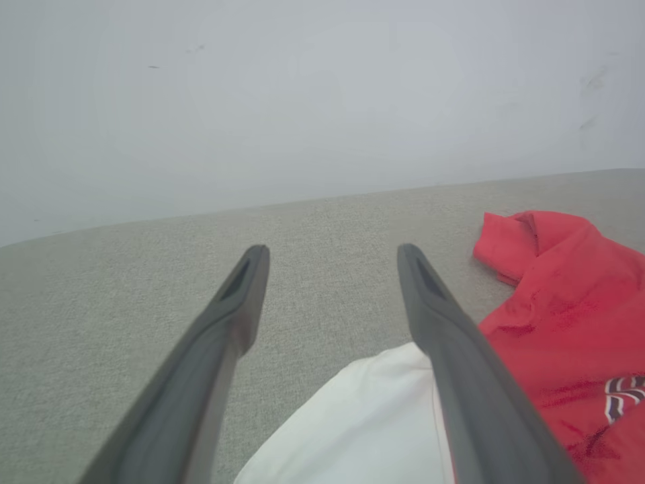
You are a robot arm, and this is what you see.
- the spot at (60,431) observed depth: 20.5 centimeters
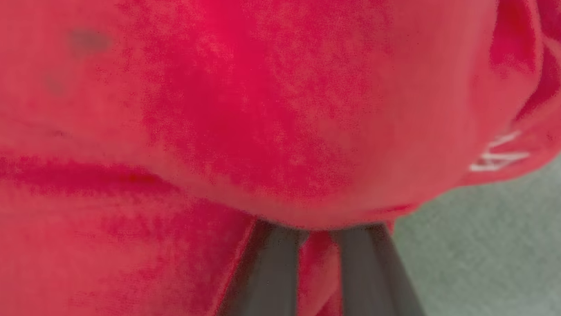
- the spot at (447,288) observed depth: 12.7 centimeters
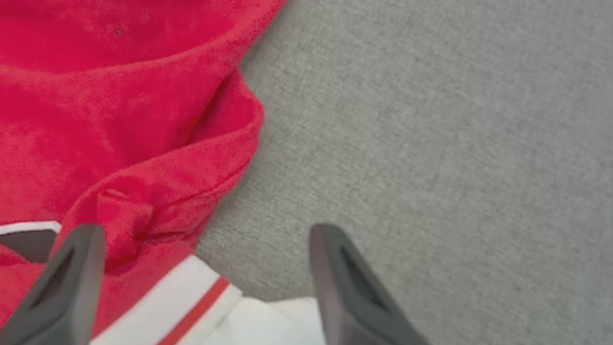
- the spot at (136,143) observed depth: 17.3 centimeters
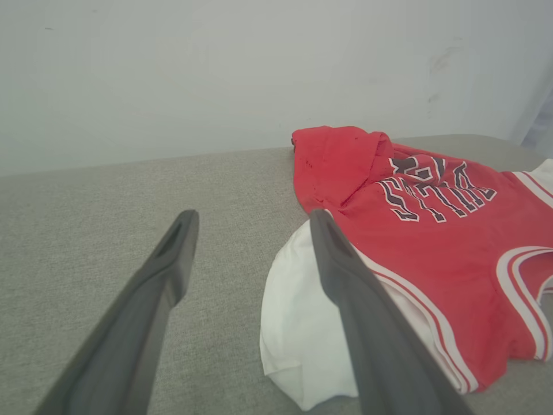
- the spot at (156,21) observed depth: 45.8 centimeters
